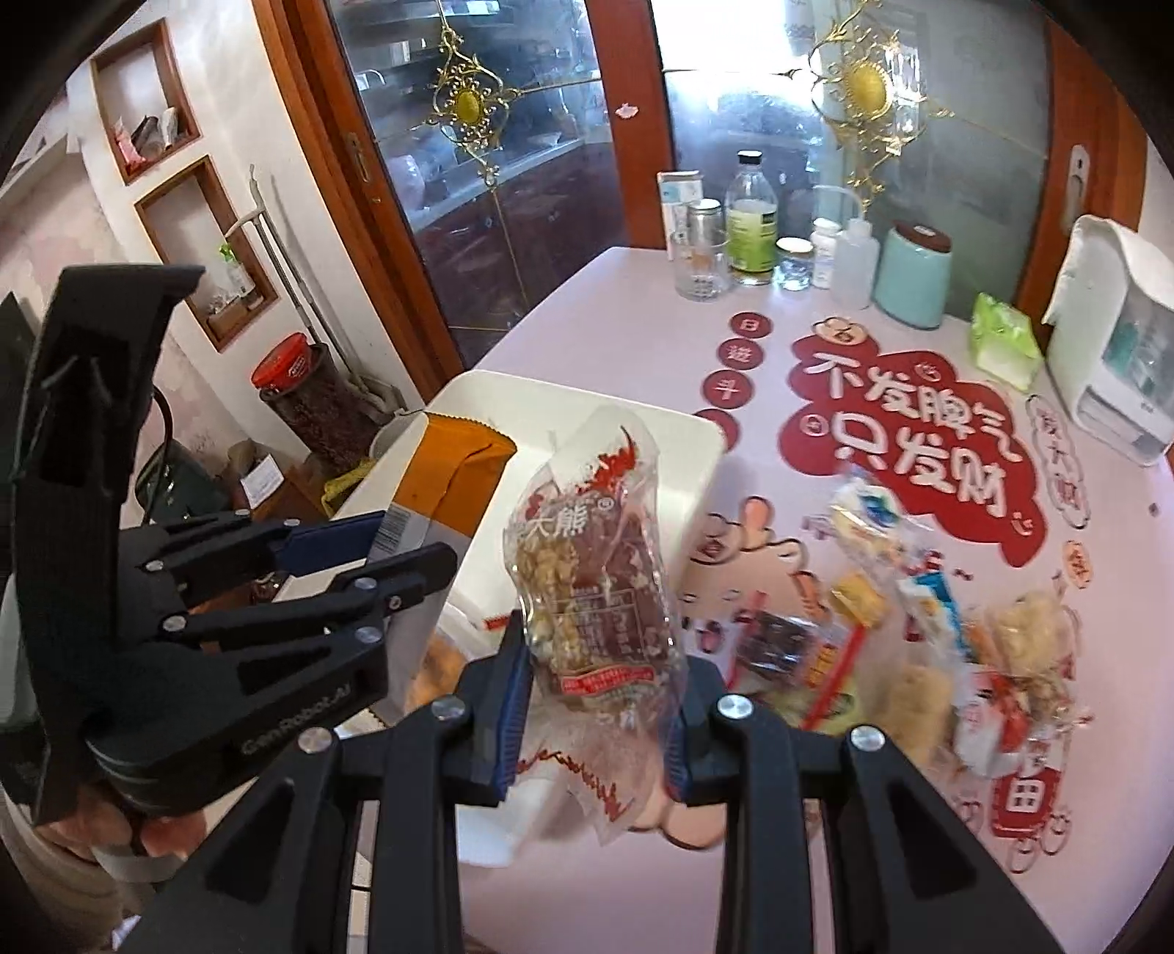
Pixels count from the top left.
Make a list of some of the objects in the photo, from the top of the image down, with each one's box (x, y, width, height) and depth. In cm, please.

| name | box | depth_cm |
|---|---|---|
| white plastic bottle | [726, 150, 52, 135] | 46.1 |
| white plastic bottle | [831, 218, 49, 92] | 43.5 |
| white plastic bottle | [811, 218, 30, 71] | 46.5 |
| teal canister | [873, 221, 79, 108] | 41.7 |
| small glass jar | [773, 236, 41, 55] | 51.9 |
| clear drinking glass | [673, 238, 59, 63] | 51.8 |
| red plastic container | [251, 332, 61, 61] | 97.6 |
| white plastic tray | [280, 370, 444, 497] | 38.1 |

